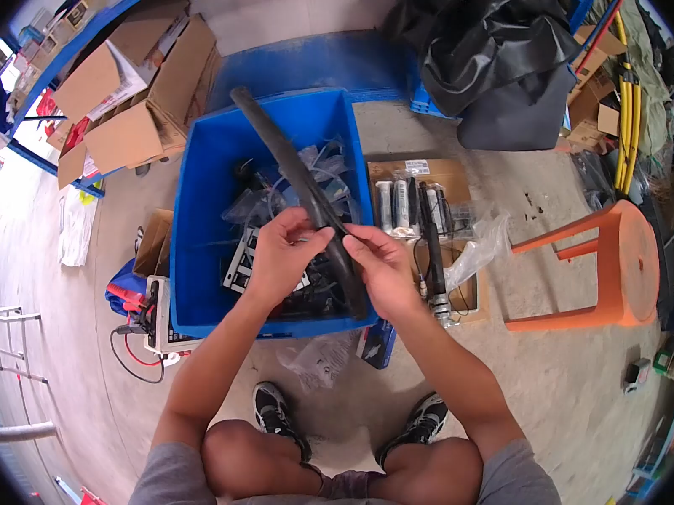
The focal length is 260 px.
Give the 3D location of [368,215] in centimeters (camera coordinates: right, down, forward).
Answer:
(5.8, -6.8, 47.4)

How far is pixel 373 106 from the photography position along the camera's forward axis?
88.8 cm

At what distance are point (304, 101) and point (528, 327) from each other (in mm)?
968

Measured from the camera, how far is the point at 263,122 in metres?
0.300

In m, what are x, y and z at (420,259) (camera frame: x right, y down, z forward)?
(0.234, 0.021, 0.701)

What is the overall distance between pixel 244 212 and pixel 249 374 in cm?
48.5

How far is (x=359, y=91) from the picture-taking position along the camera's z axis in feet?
2.260

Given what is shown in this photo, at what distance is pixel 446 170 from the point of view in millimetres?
734

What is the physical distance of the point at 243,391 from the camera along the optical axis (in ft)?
2.253

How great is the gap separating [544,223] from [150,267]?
1.384m

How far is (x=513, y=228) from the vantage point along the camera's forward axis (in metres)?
0.755

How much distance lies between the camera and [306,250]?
12.89 inches

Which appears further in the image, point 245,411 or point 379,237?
point 245,411

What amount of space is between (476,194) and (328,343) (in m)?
0.676

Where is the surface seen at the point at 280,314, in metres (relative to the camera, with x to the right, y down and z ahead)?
(-0.148, 0.163, 0.662)

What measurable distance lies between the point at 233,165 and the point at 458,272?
70.1 cm

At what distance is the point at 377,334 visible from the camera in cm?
62.7

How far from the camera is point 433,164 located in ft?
2.452

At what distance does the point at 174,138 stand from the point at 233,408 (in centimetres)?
84.7
